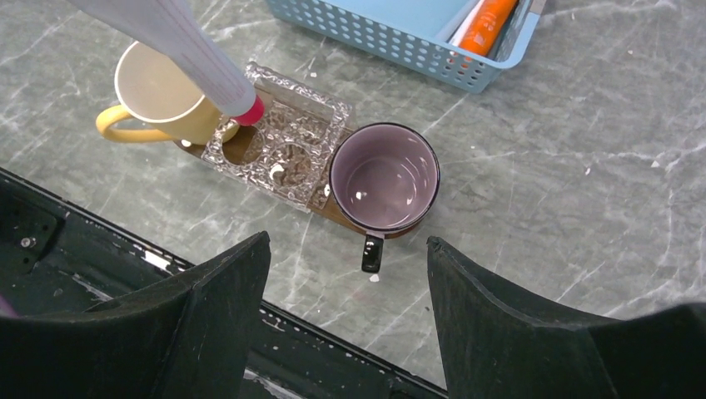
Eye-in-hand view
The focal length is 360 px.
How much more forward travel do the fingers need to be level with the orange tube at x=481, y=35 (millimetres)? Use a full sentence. The approach-axis offset between the TCP and the orange tube at x=481, y=35 is 306 millimetres.
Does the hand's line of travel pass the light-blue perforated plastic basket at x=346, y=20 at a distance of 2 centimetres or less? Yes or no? no
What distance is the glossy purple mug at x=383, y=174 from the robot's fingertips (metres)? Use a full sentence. The glossy purple mug at x=383, y=174 is located 0.223 metres from the end effector's fingertips.
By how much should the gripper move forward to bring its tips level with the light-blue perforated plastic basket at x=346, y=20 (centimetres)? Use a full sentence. Projected onto the approach axis, the distance from the fingertips to the light-blue perforated plastic basket at x=346, y=20 comes to 29.5 centimetres.
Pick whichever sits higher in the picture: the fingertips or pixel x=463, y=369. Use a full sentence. In the picture, the fingertips appear higher than pixel x=463, y=369.
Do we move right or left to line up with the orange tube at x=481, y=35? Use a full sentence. Relative to the end effector, the orange tube at x=481, y=35 falls on the right.
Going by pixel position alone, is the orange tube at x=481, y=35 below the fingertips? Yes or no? No.
